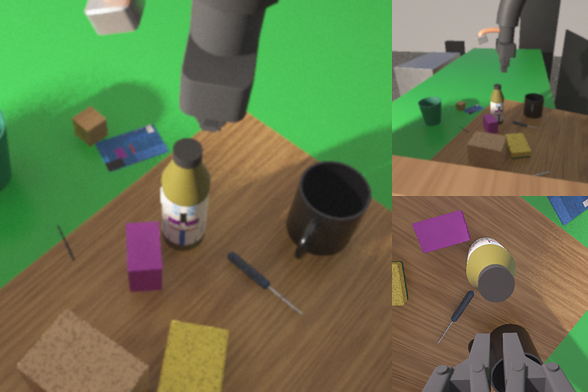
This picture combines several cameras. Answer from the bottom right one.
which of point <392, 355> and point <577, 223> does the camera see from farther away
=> Point <392, 355>.
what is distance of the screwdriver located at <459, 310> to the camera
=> 333 millimeters.
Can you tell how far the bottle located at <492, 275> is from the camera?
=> 163 millimeters.
